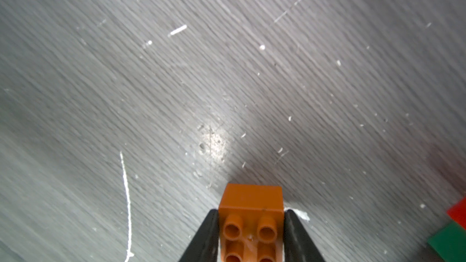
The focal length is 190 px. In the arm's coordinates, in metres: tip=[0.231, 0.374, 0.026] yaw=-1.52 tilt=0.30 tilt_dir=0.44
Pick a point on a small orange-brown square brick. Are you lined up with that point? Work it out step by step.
Small orange-brown square brick: at (251, 203)
Spot straight below the gripper: (255, 217)
Error right in the picture: about -0.001 m
Error up in the picture: about 0.011 m
Picture right, in the arm's axes = (cos(yaw), sin(yaw)) = (cos(-1.52), sin(-1.52)) = (0.051, -0.999)
Picture up, in the arm's axes = (-sin(yaw), cos(yaw)) = (0.999, 0.051)
Move = error right * picture right + error up * picture up = -0.001 * (0.051, -0.999) + 0.011 * (0.999, 0.051) = (0.011, 0.002) m
Target = tip + move = (0.231, 0.374) + (0.011, 0.002) = (0.242, 0.376) m
Length of the move = sqrt(0.011^2 + 0.002^2) = 0.011 m
Lined up (within 0.02 m)? 0.011 < 0.02, so yes
